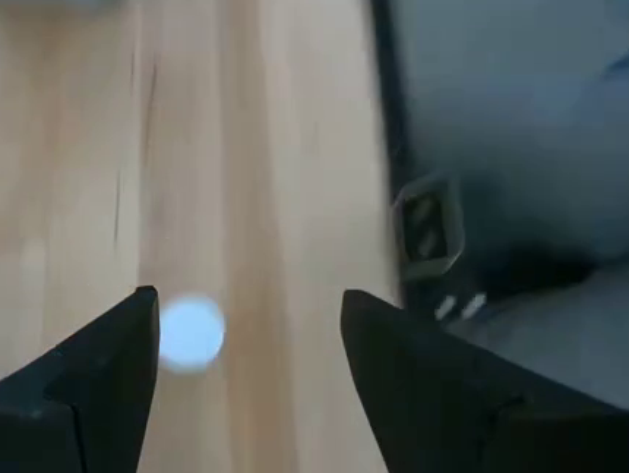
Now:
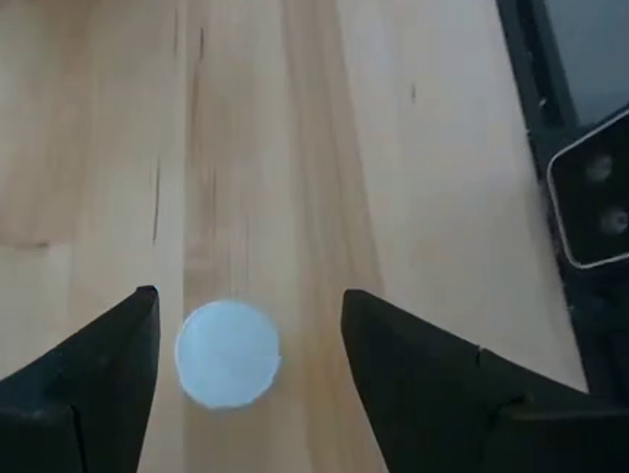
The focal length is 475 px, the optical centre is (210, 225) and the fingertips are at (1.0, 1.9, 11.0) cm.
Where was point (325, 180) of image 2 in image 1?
[248, 200]
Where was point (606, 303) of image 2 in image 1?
[423, 295]
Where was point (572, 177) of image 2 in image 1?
[408, 213]
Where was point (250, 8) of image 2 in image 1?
[194, 50]
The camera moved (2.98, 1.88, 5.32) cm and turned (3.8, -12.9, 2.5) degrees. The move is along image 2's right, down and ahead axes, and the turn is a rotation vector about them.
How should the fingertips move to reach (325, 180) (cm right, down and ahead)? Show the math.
Same point in image 1: (248, 200)
Lens distortion: small
Corrected for the turn = (248, 200) rotated by (-3.8, 12.9, -2.5) degrees = (359, 227)
Parallax in y = 227 - 180 = 47 px
Pixels from centre = 227 - 225 = 2 px
Depth = (focal length * move down - pixels from centre * move ahead) / parallax = (475 * 1.88 - 2 * 5.32) / 47 = (893 - 10.64) / 47 = 882.36 / 47 = 18.8 cm
Right of the camera = (x - centre x) * depth / focal length = (325 - 210) * 18.8 / 475 = 4.6 cm
Down from the camera = (y - centre y) * depth / focal length = (180 - 225) * 18.8 / 475 = -1.8 cm
Offset = (right, down, depth) - fingertips = (4.6, -1.8, 18.8) - (1.0, 1.9, 11.0) = (3.6, -3.7, 7.8) cm
Is that point where the fingertips would close? no
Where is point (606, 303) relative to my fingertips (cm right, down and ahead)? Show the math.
Same point in image 1: (423, 295)
Lens distortion: small, but the shift is too small to rely on once the turn is undone
Depth: about 16.6 cm
Right of the camera: about 14.0 cm
Down from the camera: about 2.8 cm
Offset = (right, down, depth) - fingertips = (14.0, 2.8, 16.6) - (1.0, 1.9, 11.0) = (13.0, 0.9, 5.6) cm
Is that point where the fingertips would close? no
